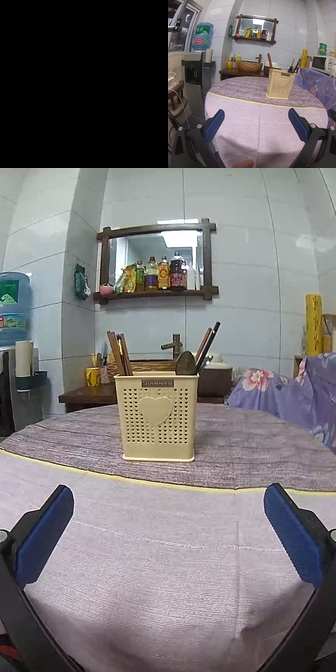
Quick one: depth of the surface at [257, 139]? (Unit: inches) A rough figure will do. Return JSON.
=> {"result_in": 7}
depth from camera for the holder seen at [279, 85]
(Unit: inches) A rough figure will do. Return JSON.
=> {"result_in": 16}
Next, the distance between the holder seen at [279, 85] and the surface at [257, 72]. (Unit: inches) A rough figure will do. Return JSON.
=> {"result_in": 29}
